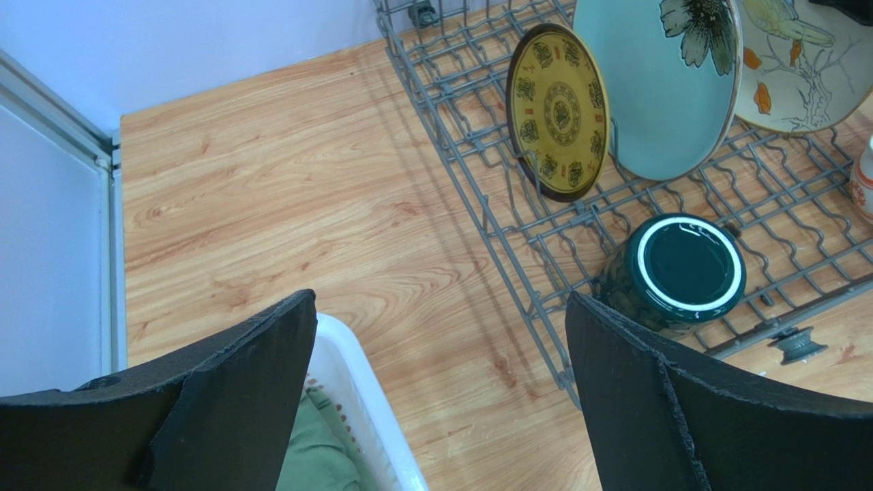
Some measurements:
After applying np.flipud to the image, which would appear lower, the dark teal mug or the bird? the bird
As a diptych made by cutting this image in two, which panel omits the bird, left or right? left
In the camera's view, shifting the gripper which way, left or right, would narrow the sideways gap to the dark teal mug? right
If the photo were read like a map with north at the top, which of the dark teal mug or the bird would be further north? the bird
